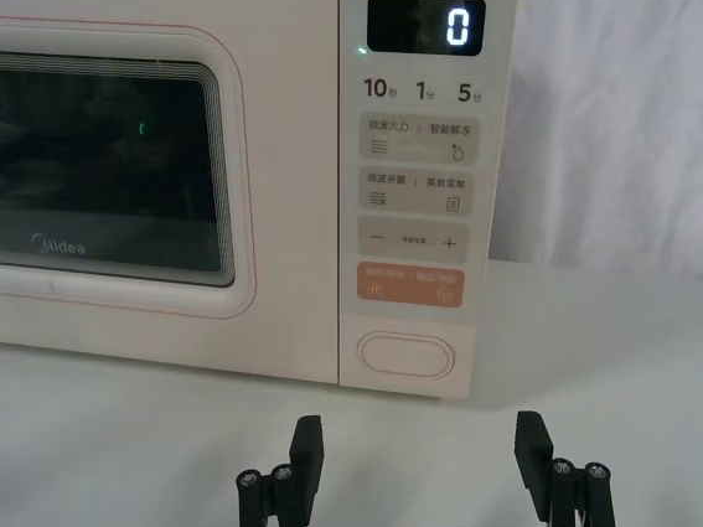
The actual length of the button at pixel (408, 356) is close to 5.6 centimetres.
